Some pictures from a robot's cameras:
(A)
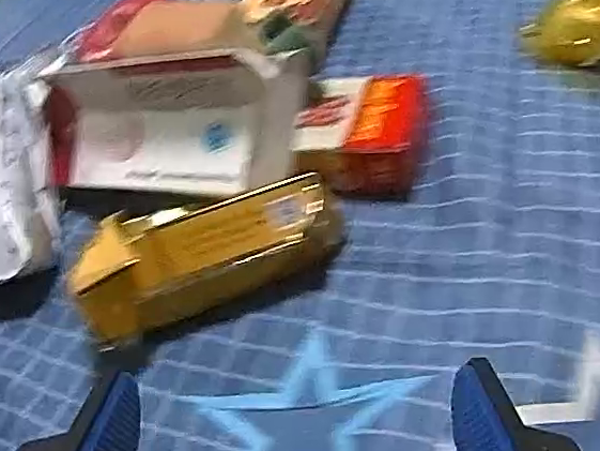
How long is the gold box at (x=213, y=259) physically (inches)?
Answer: 3.8 inches
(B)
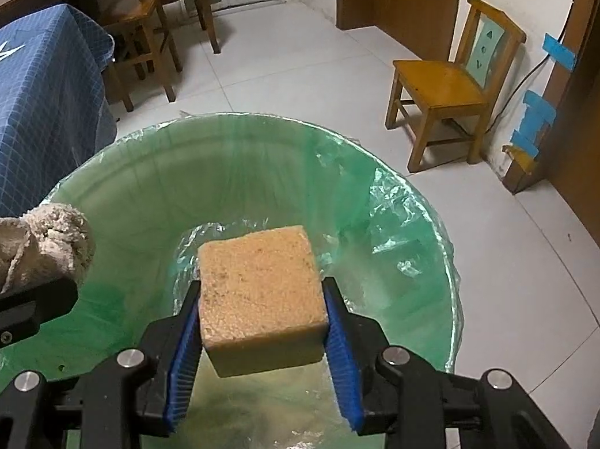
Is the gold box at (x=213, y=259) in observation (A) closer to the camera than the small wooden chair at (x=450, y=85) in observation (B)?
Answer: yes
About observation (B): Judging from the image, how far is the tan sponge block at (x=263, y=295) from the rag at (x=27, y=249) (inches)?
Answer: 3.5 inches
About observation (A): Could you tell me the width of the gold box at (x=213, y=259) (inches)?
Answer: 1.5 inches
